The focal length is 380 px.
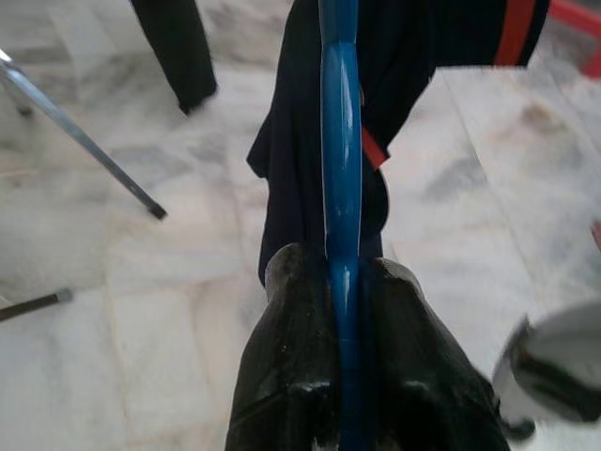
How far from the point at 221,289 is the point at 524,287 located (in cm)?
64.1

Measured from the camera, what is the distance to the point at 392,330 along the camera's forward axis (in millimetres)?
65

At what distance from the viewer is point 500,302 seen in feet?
2.622

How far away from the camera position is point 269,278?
0.087m

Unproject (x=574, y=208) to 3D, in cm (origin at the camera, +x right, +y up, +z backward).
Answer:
(63.1, 4.5, -88.9)

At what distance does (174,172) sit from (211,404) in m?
0.518

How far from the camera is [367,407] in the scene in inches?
2.72

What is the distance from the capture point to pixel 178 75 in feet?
2.727

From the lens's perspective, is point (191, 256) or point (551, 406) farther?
point (191, 256)

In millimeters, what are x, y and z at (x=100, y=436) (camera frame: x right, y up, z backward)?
(-357, -368, -671)

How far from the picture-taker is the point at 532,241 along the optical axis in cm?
85.6

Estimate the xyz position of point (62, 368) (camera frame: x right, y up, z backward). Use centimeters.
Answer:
(-46.0, -27.0, -72.6)

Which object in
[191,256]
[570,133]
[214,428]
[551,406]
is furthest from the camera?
[570,133]

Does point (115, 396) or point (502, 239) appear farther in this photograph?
point (502, 239)

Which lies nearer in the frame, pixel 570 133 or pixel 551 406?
pixel 551 406

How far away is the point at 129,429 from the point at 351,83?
0.772 m

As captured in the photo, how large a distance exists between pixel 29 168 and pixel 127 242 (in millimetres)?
328

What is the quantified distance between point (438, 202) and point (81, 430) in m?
0.849

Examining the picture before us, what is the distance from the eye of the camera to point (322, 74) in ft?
0.314

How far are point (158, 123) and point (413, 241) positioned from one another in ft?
2.270

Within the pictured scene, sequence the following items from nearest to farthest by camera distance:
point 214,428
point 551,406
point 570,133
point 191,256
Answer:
point 551,406, point 214,428, point 191,256, point 570,133

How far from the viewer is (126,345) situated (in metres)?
0.742

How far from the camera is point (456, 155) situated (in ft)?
3.113
